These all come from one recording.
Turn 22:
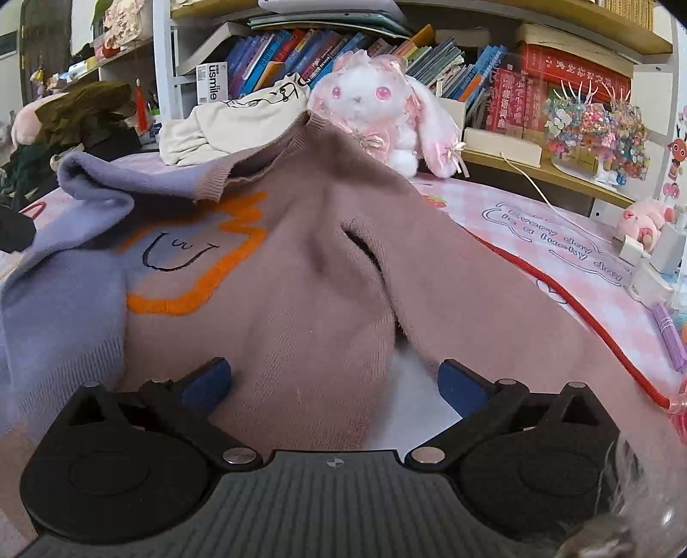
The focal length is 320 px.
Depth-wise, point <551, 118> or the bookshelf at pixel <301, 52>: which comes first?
point <551, 118>
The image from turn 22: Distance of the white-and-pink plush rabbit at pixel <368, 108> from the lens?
around 35.4 centimeters
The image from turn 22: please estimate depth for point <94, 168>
around 18.1 centimeters
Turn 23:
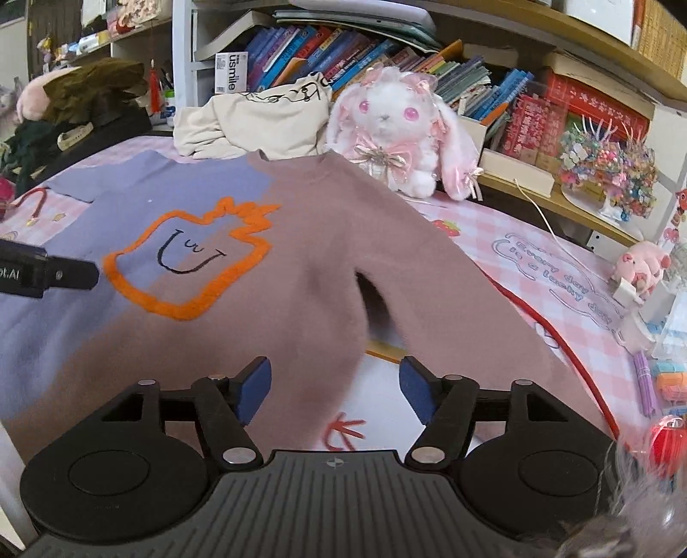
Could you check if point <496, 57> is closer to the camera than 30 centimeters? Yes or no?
no
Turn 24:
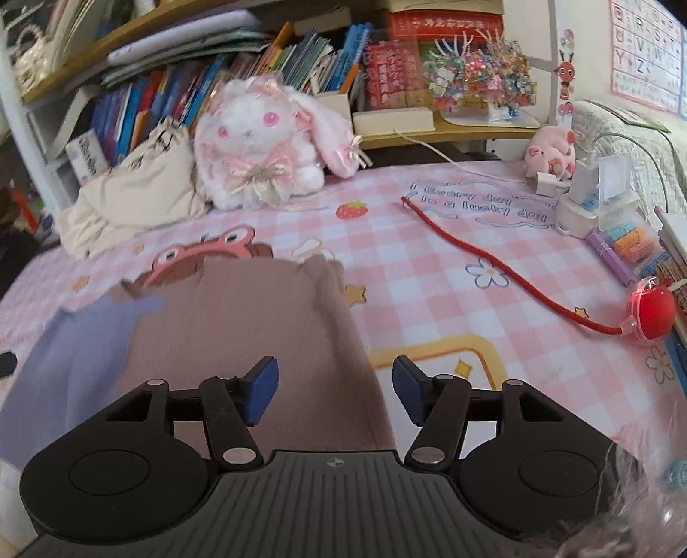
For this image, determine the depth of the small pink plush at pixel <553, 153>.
around 33.8 centimeters
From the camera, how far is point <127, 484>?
around 4.1 centimeters
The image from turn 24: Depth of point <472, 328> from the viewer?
around 23.0 centimeters
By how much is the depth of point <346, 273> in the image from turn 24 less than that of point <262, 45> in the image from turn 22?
19.0 centimeters
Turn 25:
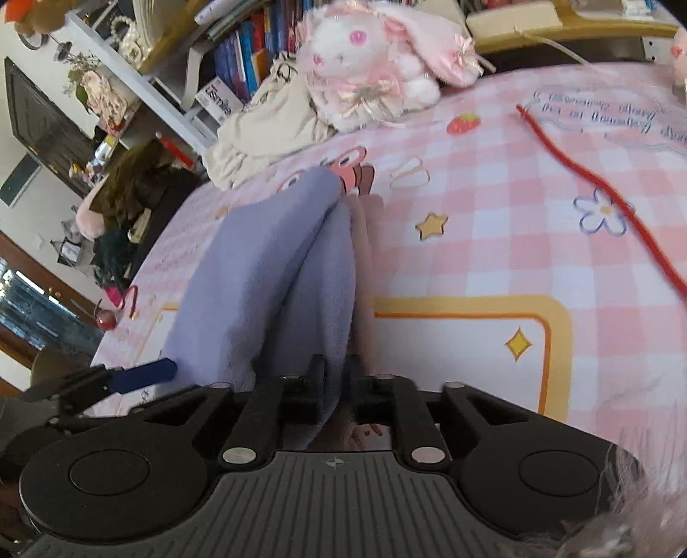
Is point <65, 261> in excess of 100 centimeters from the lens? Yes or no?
yes
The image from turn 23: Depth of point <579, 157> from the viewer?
around 35.7 centimeters
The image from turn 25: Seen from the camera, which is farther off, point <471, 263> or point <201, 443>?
point <471, 263>
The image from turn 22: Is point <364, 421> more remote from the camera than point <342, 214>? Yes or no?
no
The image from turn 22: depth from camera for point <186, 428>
around 6.3 centimeters
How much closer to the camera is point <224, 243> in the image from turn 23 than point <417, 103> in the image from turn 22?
5.1 centimeters
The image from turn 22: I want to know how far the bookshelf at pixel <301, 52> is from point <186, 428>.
around 62.2 centimeters
